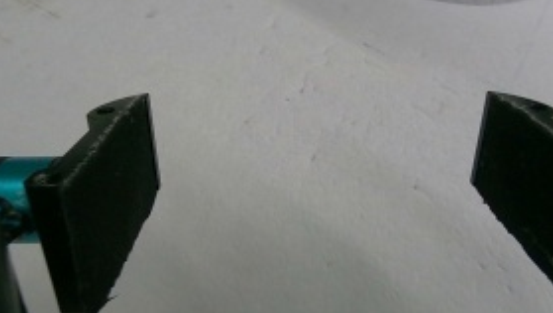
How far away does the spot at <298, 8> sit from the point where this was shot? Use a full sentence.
The z-distance from the camera to the spot at <298, 8> is 20.4 cm.
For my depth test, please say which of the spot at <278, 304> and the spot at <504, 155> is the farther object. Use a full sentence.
Seen from the camera, of the spot at <278, 304> and the spot at <504, 155> the further one is the spot at <278, 304>.
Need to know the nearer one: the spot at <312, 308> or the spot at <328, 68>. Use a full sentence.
Between the spot at <328, 68> and the spot at <312, 308>, the nearer to the camera turns out to be the spot at <312, 308>.
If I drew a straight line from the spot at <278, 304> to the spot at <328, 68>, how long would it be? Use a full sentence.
The Euclidean distance from the spot at <278, 304> to the spot at <328, 68> measures 10.0 cm.
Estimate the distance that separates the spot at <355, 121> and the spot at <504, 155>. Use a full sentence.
The 3D distance between the spot at <355, 121> and the spot at <504, 155> comes to 7.6 cm.
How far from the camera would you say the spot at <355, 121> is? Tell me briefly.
The spot at <355, 121> is at a depth of 16.6 cm.
